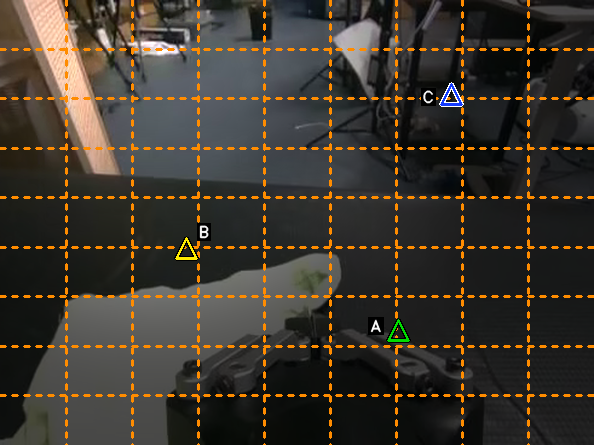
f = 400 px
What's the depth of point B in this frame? Looks like 277 millimetres.
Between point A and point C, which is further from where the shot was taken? Point C.
